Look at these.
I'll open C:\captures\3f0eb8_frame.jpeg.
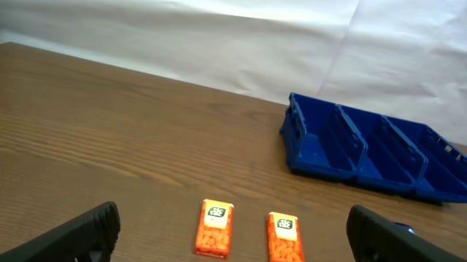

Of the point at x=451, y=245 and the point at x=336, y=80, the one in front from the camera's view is the point at x=451, y=245.
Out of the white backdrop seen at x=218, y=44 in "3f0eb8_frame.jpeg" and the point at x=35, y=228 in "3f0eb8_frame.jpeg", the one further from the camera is the white backdrop seen at x=218, y=44 in "3f0eb8_frame.jpeg".
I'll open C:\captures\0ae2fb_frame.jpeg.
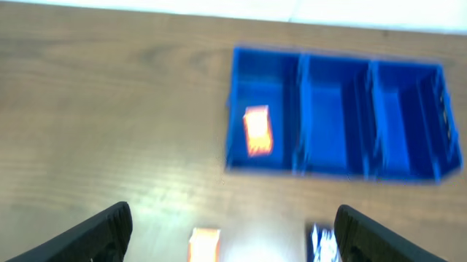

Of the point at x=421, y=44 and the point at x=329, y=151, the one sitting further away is the point at x=421, y=44.
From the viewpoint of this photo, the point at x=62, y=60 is 15.1 inches away.
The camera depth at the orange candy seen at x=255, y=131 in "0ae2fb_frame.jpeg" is 13.1 inches.
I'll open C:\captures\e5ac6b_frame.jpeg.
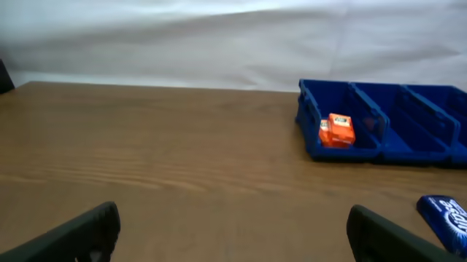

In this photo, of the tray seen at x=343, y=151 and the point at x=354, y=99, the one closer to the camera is the tray seen at x=343, y=151.
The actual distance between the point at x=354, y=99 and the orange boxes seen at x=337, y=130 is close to 3.3 inches.
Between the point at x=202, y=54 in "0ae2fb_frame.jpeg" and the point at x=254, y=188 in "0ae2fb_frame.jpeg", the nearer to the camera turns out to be the point at x=254, y=188 in "0ae2fb_frame.jpeg".
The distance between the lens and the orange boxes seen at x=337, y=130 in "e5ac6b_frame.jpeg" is 14.7 inches.
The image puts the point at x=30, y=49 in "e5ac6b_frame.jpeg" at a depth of 22.1 inches.
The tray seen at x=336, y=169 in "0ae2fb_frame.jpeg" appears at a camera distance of 13.8 inches.
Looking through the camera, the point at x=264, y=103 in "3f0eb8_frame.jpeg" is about 23.5 inches away.
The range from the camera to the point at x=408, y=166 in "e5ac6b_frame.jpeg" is 14.8 inches.
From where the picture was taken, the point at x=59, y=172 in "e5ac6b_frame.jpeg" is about 13.5 inches away.
